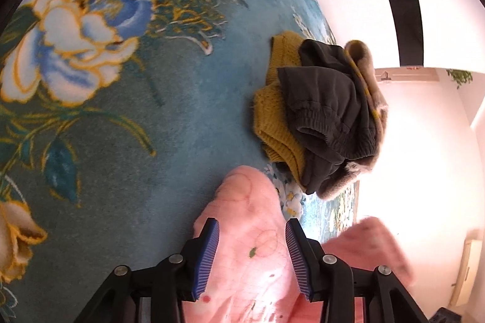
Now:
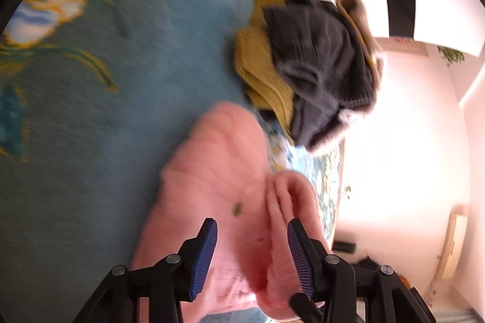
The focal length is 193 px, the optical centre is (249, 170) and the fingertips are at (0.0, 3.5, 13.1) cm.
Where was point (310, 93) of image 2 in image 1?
[320, 148]
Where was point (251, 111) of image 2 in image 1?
[267, 168]
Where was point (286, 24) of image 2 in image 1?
[297, 86]
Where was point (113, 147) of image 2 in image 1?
[154, 201]
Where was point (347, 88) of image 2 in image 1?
[352, 143]
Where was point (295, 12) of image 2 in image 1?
[306, 73]
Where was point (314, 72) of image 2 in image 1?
[322, 132]
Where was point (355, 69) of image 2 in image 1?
[360, 123]
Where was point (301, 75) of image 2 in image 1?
[311, 133]
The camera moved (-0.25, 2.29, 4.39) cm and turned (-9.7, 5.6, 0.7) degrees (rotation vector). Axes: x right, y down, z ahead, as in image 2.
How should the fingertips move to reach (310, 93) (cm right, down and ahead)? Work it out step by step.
Same point in image 1: (320, 148)
Lens distortion: too large to triangulate
Depth by eye ≈ 24.2 cm
Right of the camera ≈ 8.5 cm
Down from the camera ≈ -10.6 cm
From the fingertips = (right, down, depth) - fingertips = (8.5, -10.6, 24.2) - (0.0, 3.5, 13.1) = (8.5, -14.1, 11.1) cm
Would the fingertips close on that exact spot? no
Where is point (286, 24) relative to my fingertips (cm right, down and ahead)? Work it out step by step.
Same point in image 1: (297, 86)
Lens distortion: too large to triangulate
Depth by eye ≈ 18.0 cm
Right of the camera ≈ 4.5 cm
Down from the camera ≈ -17.6 cm
From the fingertips = (right, down, depth) - fingertips = (4.5, -17.6, 18.0) - (0.0, 3.5, 13.1) = (4.5, -21.1, 4.9) cm
Would the fingertips close on that exact spot? no
